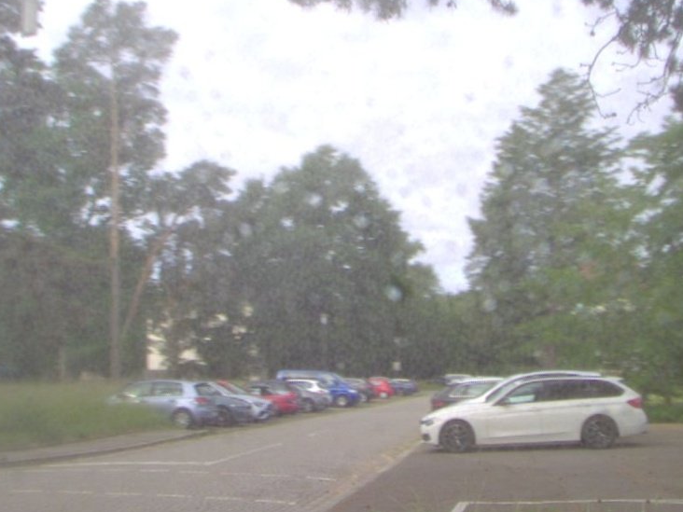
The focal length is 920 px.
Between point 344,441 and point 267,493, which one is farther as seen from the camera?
point 344,441

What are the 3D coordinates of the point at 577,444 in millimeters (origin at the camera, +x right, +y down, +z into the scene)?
(5062, 3912, 19562)

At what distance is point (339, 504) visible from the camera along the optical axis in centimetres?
1085

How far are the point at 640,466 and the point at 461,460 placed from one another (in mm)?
3310

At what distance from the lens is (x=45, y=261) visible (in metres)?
27.5

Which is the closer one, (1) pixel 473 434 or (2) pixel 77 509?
(2) pixel 77 509

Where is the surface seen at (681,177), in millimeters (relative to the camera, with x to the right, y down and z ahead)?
(10175, -2196, 28240)

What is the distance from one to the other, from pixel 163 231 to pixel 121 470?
213 ft

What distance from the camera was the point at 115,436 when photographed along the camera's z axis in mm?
21685

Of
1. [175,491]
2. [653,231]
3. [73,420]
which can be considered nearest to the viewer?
[175,491]

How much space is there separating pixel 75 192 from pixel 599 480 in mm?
68280

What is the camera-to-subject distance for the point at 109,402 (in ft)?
77.0

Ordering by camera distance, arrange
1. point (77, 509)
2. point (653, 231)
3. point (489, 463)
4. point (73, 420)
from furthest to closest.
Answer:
point (653, 231) > point (73, 420) > point (489, 463) > point (77, 509)

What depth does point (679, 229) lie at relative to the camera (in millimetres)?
26871

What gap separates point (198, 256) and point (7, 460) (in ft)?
198

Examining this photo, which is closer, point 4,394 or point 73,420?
point 4,394

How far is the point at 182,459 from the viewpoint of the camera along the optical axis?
16.5 m

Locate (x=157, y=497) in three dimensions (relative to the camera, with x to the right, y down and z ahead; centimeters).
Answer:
(-233, 293, 1124)

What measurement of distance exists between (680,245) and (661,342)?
11.2 feet

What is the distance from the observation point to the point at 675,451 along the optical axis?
17.0 m

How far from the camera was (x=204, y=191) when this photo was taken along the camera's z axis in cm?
7746

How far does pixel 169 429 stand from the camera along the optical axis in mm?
25015

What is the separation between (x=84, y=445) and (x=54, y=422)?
3.39ft
